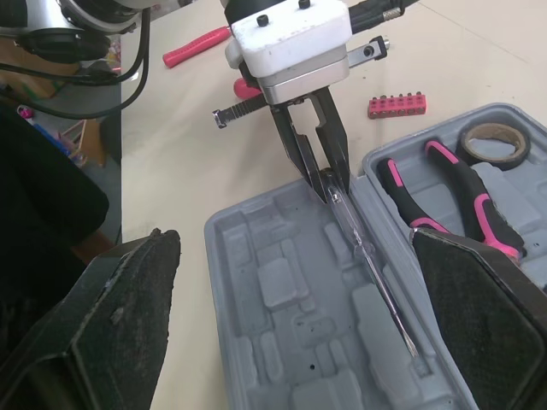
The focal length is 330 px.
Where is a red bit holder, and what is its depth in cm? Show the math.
Pixel: (398, 104)
Opposite edges: (368, 108), (425, 103)
Size in pixels = sqrt((425 - 368)**2 + (108 - 103)**2) = 57 px
Physical size ~ 4.8 cm
Distance = focal length * physical size / size in pixels = 330 * 4.8 / 57 = 27.8 cm
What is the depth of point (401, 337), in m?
0.172
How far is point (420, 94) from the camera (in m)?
0.290
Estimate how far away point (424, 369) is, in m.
0.162
